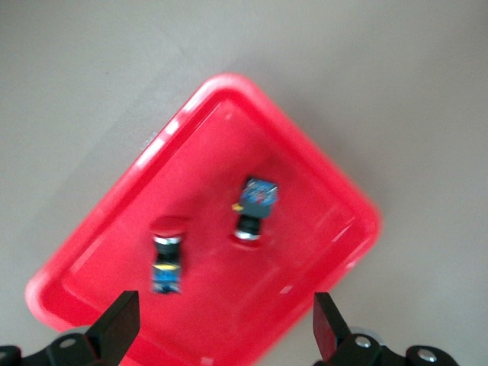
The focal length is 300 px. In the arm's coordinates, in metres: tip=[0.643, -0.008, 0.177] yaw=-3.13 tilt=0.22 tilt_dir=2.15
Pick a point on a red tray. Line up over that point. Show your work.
Red tray: pixel (242, 296)
Where the gripper would land: (218, 198)
Offset right in the picture ≈ 0.025 m
Offset up in the picture ≈ -0.132 m
Picture right, in the arm's axes = (cos(yaw), sin(yaw)) = (cos(-3.13), sin(-3.13)) = (-1.000, -0.012)
Picture up, in the arm's axes = (-sin(yaw), cos(yaw)) = (0.012, -1.000)
Move = offset right * picture right + offset up * picture up = 0.025 * (-1.000, -0.012) + (-0.132) * (0.012, -1.000) = (-0.027, 0.132) m
New position = tip + move = (0.643, -0.008) + (-0.027, 0.132) = (0.616, 0.124) m
Length of the move = sqrt((-0.027)^2 + 0.132^2) = 0.135 m
Already lined up (within 0.02 m)? 0.135 >= 0.02, so no
